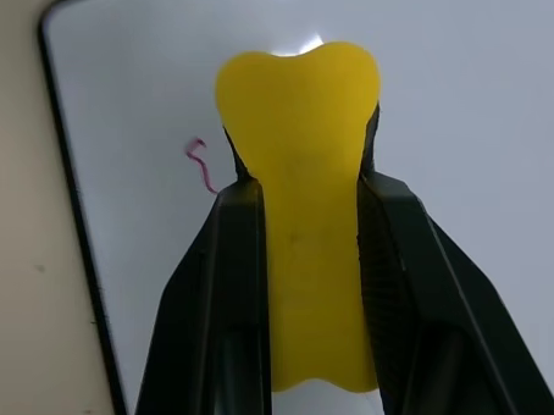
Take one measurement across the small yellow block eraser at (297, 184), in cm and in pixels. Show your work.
Real span ≈ 6.4 cm
Endpoints: (297, 55), (297, 385)
Span in the image = 385 - 55 = 330 px
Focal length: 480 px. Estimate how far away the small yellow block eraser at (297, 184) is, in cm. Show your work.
Depth = focal length · real span / span in the image = 480 · 6.4 / 330 = 9.3 cm
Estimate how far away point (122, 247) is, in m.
0.163
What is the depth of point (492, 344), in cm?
6.0
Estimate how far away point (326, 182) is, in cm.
9.3
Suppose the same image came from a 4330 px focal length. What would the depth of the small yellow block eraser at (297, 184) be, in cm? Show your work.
Depth = focal length · real span / span in the image = 4330 · 6.4 / 330 = 84.0 cm
